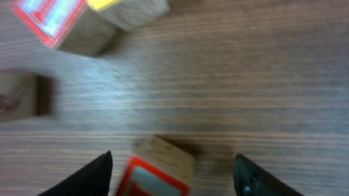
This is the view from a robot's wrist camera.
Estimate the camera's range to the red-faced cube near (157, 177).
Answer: 0.076 m.
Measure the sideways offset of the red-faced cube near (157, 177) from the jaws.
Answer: Left by 0.006 m.
